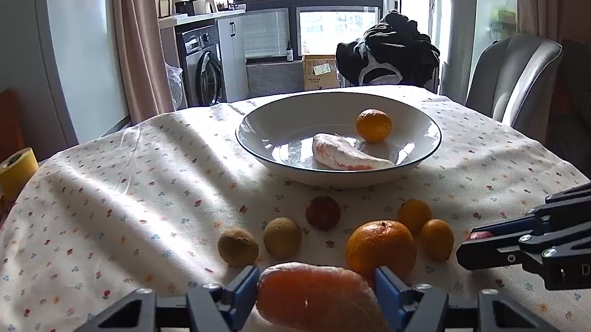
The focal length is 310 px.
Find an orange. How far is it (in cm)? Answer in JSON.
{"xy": [377, 244], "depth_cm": 17.6}
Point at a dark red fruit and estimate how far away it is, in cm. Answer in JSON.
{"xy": [322, 212], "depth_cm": 22.6}
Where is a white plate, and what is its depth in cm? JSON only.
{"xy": [277, 133], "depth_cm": 34.0}
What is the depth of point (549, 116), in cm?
107.5
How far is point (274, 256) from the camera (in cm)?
20.3
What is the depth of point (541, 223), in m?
0.159
